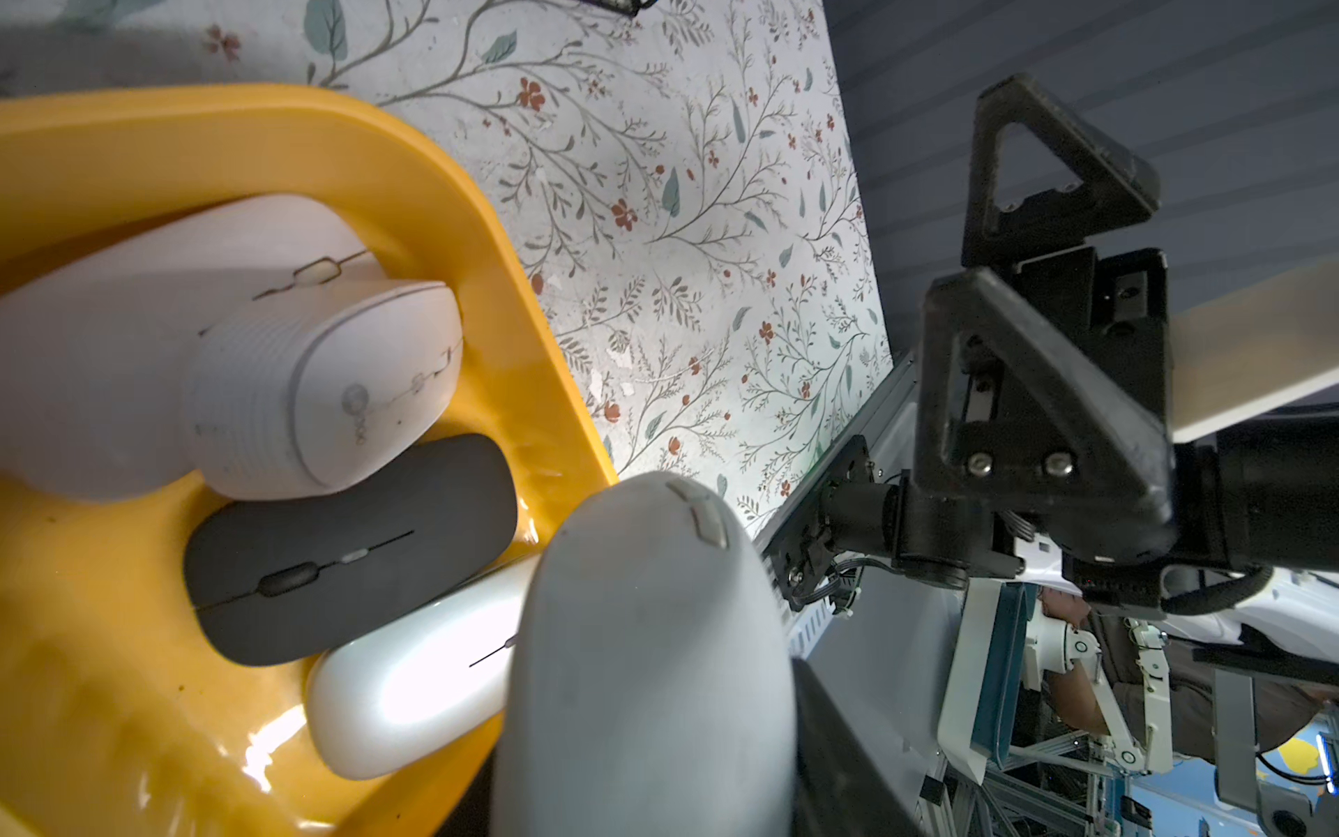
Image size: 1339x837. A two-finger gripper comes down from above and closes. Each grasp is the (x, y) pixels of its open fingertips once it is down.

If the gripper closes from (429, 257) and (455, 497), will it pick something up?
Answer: No

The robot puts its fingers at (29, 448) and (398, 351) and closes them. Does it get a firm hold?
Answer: No

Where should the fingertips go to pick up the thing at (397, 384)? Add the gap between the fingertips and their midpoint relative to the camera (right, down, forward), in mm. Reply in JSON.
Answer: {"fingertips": [[282, 262], [333, 518]], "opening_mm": 77, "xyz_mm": [-114, -7, 149]}

